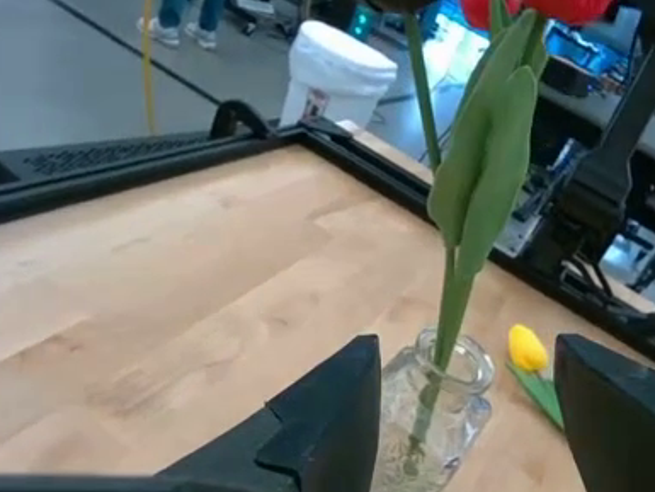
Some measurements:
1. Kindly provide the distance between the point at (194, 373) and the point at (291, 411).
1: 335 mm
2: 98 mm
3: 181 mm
1
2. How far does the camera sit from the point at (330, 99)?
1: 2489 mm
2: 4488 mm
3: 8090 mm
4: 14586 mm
1
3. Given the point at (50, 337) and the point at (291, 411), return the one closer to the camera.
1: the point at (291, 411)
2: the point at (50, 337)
1
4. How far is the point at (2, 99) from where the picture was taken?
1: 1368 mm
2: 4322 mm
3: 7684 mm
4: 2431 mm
4
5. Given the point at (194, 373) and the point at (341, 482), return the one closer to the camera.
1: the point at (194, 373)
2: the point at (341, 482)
2
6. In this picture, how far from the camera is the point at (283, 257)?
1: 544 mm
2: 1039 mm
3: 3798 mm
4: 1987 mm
1
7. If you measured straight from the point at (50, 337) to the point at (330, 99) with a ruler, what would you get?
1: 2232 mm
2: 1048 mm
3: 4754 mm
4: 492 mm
1
